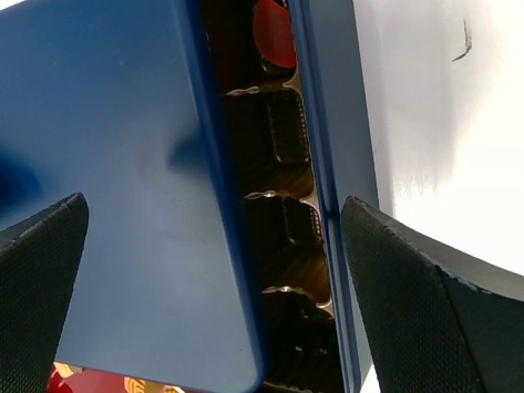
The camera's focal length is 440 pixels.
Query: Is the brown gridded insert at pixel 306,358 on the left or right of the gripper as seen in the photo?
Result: Right.
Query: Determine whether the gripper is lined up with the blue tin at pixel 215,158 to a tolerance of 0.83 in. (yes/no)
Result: yes
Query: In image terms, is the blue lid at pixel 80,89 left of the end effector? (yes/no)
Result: yes
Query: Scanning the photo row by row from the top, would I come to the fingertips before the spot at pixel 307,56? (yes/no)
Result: No.
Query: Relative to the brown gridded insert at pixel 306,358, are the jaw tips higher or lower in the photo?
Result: In the photo, the jaw tips appear higher than the brown gridded insert at pixel 306,358.
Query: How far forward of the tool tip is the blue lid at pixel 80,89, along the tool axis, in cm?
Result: 4.7 cm ahead.
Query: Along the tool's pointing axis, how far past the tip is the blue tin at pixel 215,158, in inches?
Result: 0.5 in more.
